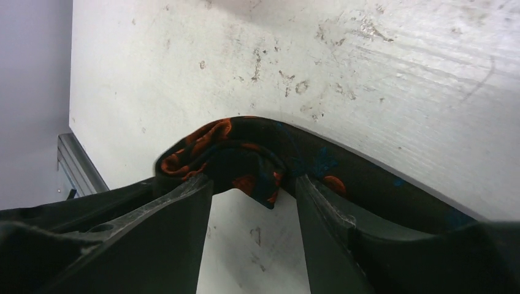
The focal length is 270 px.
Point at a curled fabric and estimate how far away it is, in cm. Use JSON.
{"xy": [253, 152], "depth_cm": 16.5}
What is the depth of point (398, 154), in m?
0.128
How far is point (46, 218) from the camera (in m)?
0.113
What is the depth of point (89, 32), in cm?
39.2
